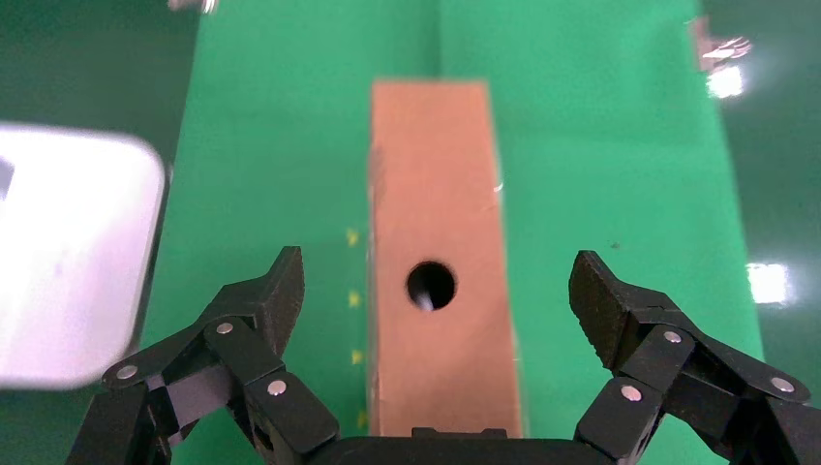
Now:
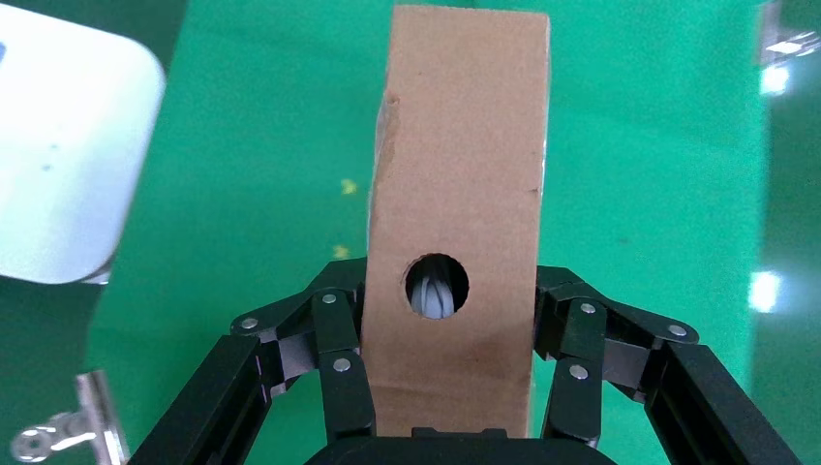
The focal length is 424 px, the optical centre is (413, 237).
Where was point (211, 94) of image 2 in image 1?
[215, 171]
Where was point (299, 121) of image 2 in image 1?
[298, 184]
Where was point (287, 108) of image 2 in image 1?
[285, 174]
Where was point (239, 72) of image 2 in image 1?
[238, 148]
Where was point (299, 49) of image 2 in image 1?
[290, 121]
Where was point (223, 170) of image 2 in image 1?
[233, 238]
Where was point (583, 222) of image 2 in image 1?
[574, 235]
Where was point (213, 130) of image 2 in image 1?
[220, 203]
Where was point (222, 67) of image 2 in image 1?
[222, 146]
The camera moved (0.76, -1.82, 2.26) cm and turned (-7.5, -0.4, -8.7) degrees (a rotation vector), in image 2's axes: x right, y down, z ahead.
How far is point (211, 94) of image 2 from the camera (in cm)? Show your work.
Match in image 1: (215, 171)
Lens distortion: small
With the camera's turn undone = (215, 171) rotated by (7.5, 0.4, 8.7) degrees = (229, 83)
Disparity in x = 229 - 211 = 18 px
Pixels from centre = 229 - 413 = -184 px
Depth = (focal length × move right - pixels from centre × move ahead) / disparity = (424 × 0.76 - (-184) × 2.26) / 18 = (322.24 - (-415.84)) / 18 = 738.08 / 18 = 41.0 cm
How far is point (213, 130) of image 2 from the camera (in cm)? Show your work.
Match in image 1: (220, 203)
Lens distortion: small
With the camera's turn undone = (220, 203) rotated by (7.5, 0.4, 8.7) degrees = (231, 117)
Disparity in x = 231 - 213 = 18 px
Pixels from centre = 231 - 413 = -182 px
Depth = (focal length × move right - pixels from centre × move ahead) / disparity = (424 × 0.76 - (-182) × 2.26) / 18 = (322.24 - (-411.32)) / 18 = 733.56 / 18 = 40.8 cm
